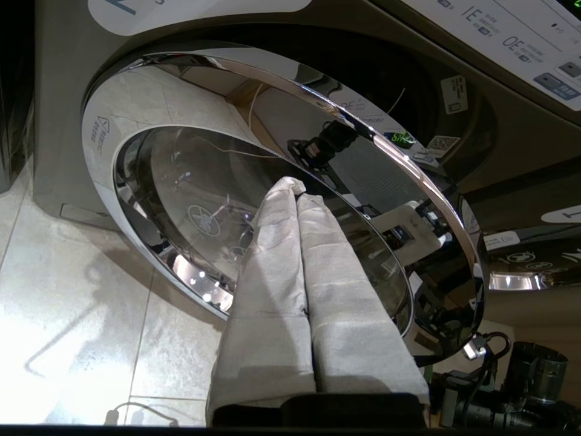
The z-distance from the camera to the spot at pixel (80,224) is 959 mm.
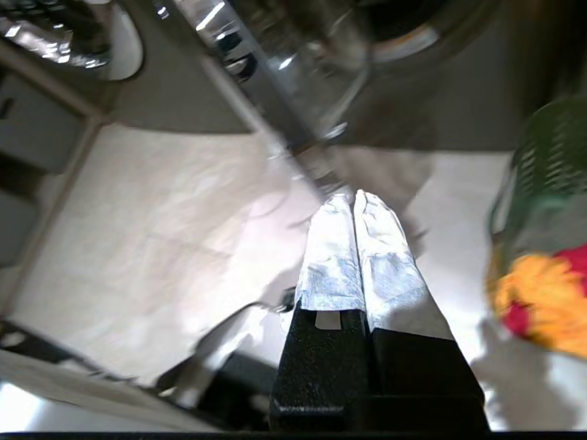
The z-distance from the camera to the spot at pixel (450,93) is 749 mm.
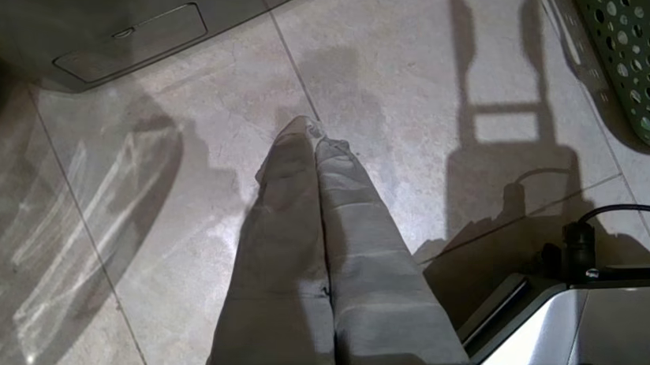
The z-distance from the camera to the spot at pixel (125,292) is 664 mm.
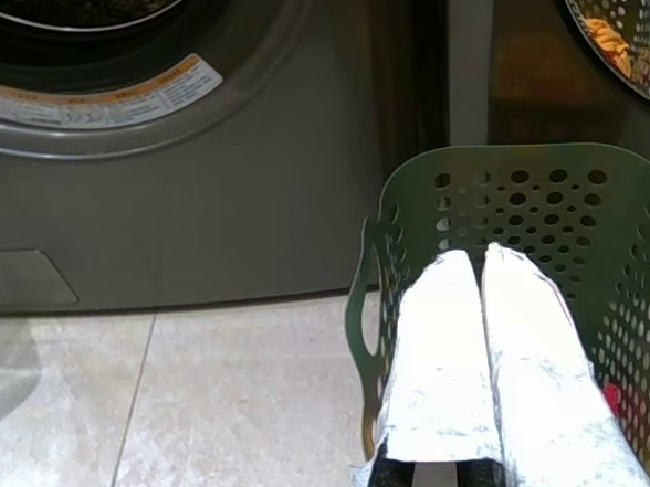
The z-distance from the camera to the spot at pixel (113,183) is 866 mm.
